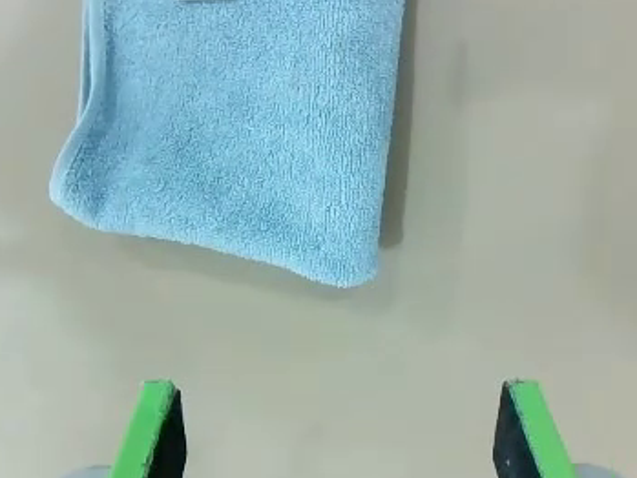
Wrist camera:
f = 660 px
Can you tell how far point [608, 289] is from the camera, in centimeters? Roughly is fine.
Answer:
26
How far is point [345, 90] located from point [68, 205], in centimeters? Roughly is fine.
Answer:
15
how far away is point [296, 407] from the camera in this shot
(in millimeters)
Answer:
332
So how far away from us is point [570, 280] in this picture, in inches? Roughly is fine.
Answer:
10
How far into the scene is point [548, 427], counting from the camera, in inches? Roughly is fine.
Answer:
5
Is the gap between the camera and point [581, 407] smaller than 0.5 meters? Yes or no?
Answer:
Yes
